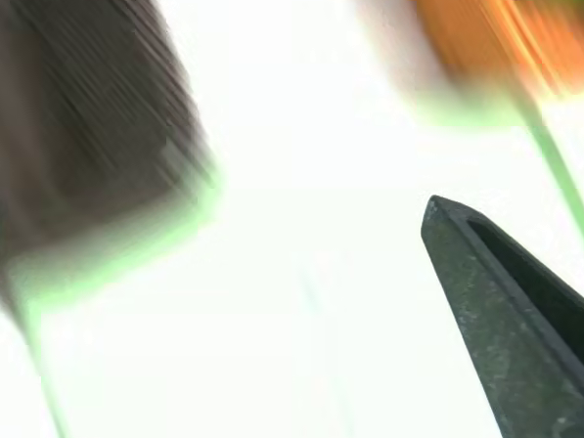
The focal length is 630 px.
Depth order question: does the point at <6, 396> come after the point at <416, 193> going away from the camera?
No.
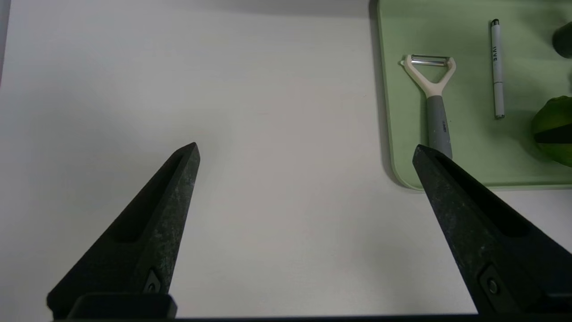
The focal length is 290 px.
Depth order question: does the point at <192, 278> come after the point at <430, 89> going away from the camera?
No.
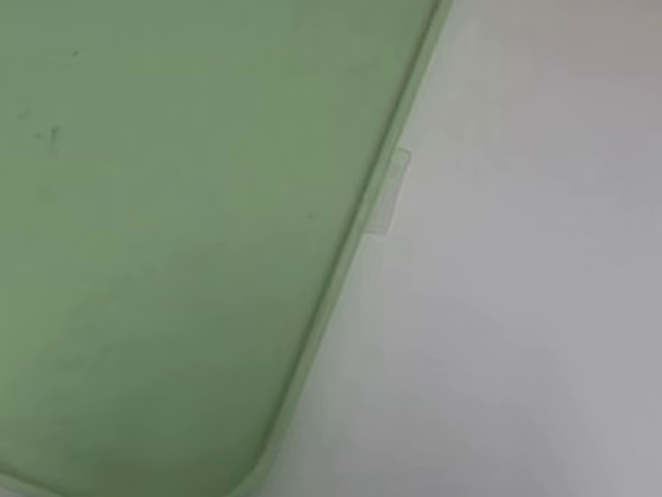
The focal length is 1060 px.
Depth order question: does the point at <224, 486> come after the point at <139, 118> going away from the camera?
No.
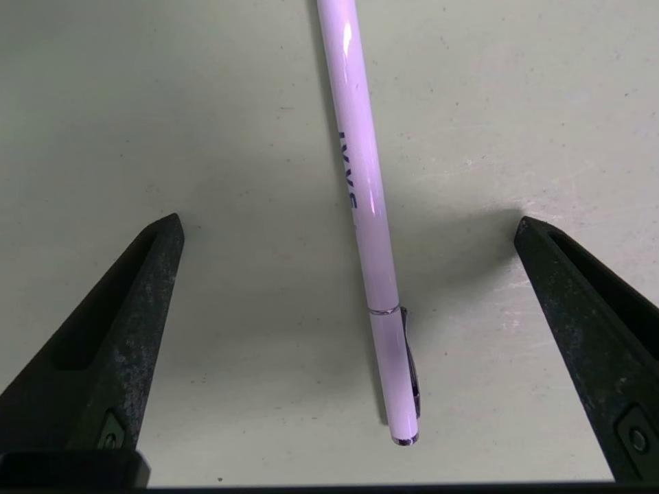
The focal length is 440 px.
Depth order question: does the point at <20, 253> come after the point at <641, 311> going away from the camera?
Yes.
